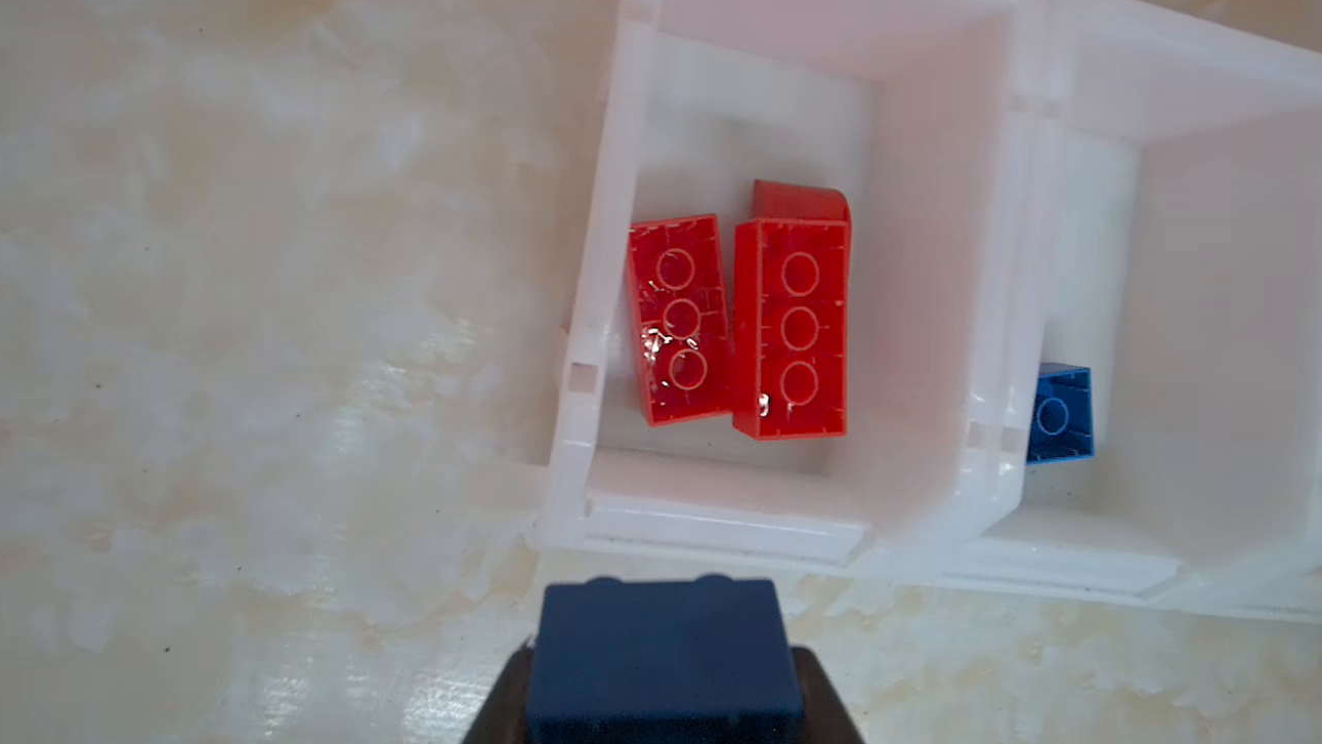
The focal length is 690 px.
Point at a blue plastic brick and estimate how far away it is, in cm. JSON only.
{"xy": [664, 712], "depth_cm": 7.6}
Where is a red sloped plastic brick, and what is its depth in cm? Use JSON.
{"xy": [677, 289], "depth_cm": 23.5}
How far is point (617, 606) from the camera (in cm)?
9.1
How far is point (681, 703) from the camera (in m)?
0.077
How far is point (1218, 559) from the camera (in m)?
0.237
